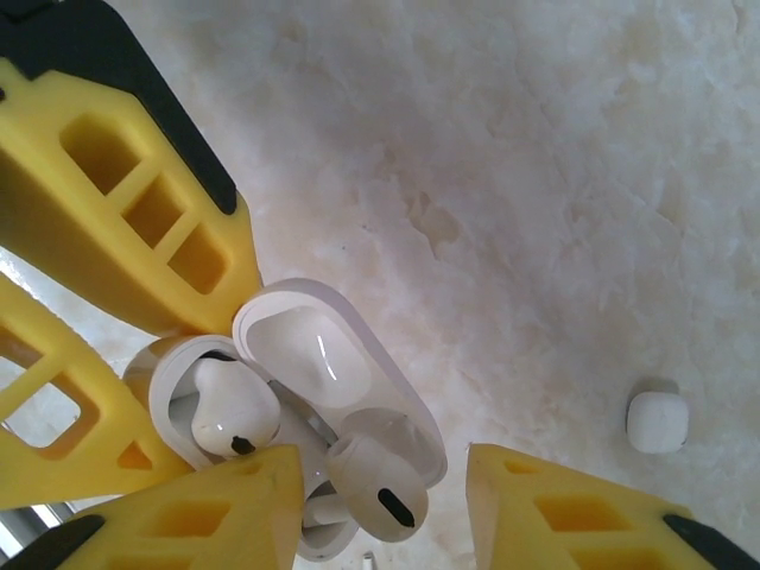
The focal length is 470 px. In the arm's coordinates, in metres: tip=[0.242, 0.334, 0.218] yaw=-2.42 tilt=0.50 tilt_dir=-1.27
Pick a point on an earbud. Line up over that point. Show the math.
Earbud: at (384, 492)
Where the gripper would land: (383, 466)
Gap right in the picture ≈ -0.001 m
Gap up in the picture ≈ -0.003 m
Picture right, in the arm's axes = (cos(yaw), sin(yaw)) = (cos(-2.42), sin(-2.42)) = (-0.751, -0.661)
Picture up, in the arm's axes = (-sin(yaw), cos(yaw)) = (0.661, -0.751)
Move = gap right × picture right + gap up × picture up = -0.001 × (-0.751, -0.661) + (-0.003) × (0.661, -0.751) = (-0.001, 0.003) m
New position = tip + move = (0.242, 0.334) + (-0.001, 0.003) = (0.241, 0.337) m
Distance to move = √((-0.001)² + 0.003²) = 0.003 m
Lined up before moving (within 0.02 m)? 0.003 < 0.02, so yes
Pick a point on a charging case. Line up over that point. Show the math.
Charging case: at (299, 335)
Where the gripper would land: (383, 466)
Gap right in the picture ≈ -0.017 m
Gap up in the picture ≈ 0.027 m
Picture right, in the arm's axes = (cos(yaw), sin(yaw)) = (cos(-2.42), sin(-2.42)) = (-0.751, -0.661)
Picture up, in the arm's axes = (-sin(yaw), cos(yaw)) = (0.661, -0.751)
Move = gap right × picture right + gap up × picture up = -0.017 × (-0.751, -0.661) + 0.027 × (0.661, -0.751) = (0.031, -0.009) m
New position = tip + move = (0.242, 0.334) + (0.031, -0.009) = (0.273, 0.325) m
Distance to move = √(0.031² + (-0.009)²) = 0.032 m
Lined up before moving (within 0.02 m)? 0.032 ≥ 0.02, so no
